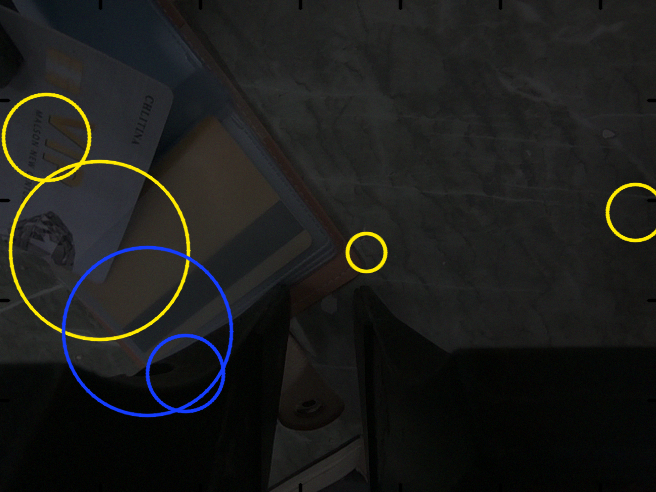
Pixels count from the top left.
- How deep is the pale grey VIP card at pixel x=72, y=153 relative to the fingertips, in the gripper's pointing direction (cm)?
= 2.0
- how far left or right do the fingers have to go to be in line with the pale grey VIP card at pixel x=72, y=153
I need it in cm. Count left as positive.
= +8.1
